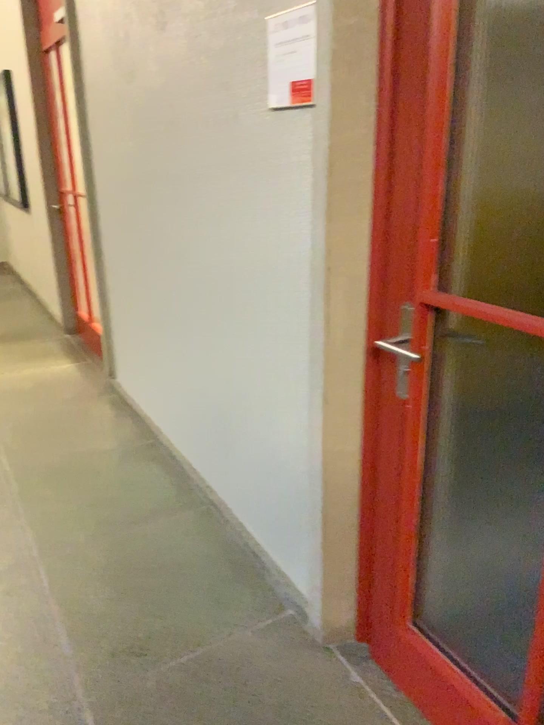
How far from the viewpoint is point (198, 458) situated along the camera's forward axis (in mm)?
2584

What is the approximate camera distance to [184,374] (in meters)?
2.58

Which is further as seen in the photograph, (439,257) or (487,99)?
(487,99)

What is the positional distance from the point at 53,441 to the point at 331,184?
7.24 feet

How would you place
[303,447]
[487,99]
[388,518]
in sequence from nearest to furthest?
[388,518]
[303,447]
[487,99]

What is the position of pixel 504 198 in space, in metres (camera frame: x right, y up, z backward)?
(0.91, 0.61, -2.36)

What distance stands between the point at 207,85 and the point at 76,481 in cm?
174

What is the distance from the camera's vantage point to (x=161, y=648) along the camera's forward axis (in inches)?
70.2

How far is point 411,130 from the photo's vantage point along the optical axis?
124cm

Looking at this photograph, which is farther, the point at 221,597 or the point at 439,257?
the point at 221,597

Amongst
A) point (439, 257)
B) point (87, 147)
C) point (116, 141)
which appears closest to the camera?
point (439, 257)

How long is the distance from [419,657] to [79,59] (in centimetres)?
323

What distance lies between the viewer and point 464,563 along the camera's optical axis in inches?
78.1

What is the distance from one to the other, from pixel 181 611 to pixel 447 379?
1.14 m

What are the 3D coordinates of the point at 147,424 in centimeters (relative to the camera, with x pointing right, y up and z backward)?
(-65, -37, -316)

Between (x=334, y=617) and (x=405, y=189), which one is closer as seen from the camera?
(x=405, y=189)

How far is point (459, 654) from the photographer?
58.7 inches

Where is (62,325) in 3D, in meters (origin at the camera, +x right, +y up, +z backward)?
(-1.68, 0.23, -4.84)

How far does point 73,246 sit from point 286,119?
3265mm

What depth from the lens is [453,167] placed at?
1212 mm

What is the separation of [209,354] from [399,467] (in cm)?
102

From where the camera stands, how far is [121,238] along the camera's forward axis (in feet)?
10.0

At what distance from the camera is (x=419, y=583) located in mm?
1555
